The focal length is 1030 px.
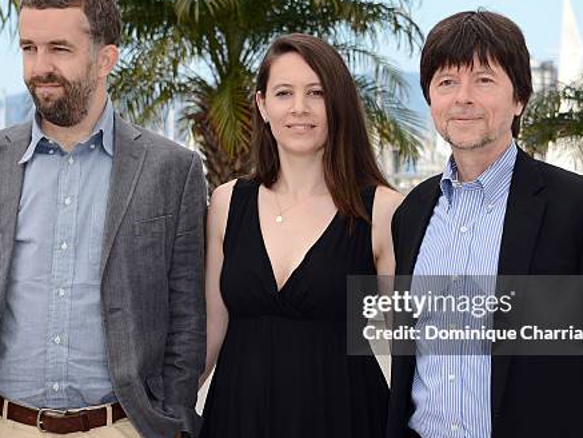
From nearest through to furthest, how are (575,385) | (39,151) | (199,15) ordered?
1. (575,385)
2. (39,151)
3. (199,15)

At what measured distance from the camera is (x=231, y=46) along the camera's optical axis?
35.3ft

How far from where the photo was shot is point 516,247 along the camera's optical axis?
8.32 ft

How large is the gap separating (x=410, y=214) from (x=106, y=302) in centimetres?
89

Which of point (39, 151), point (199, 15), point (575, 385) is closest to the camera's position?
point (575, 385)

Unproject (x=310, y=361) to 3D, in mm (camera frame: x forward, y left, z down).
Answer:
(3196, -58, 441)

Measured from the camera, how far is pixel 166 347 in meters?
3.08

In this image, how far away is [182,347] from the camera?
3055 mm

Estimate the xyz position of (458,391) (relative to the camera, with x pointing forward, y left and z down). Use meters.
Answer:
(2.59, -0.42, 0.43)

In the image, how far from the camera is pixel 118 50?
3.06 metres

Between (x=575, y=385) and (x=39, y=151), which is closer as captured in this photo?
(x=575, y=385)

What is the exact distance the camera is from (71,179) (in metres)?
2.96

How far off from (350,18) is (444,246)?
8.28 meters

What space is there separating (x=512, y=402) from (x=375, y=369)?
0.79 meters

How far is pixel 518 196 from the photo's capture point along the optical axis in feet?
8.57

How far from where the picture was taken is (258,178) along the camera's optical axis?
3.51 metres

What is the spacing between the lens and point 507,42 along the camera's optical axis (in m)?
2.66

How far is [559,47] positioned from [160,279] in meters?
34.6

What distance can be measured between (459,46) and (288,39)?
2.76 ft

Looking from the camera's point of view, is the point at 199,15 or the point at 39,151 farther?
the point at 199,15

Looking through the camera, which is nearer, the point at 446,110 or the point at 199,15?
the point at 446,110

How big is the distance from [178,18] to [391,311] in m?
7.62

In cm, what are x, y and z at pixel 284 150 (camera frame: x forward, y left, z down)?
(341, 2, -23)
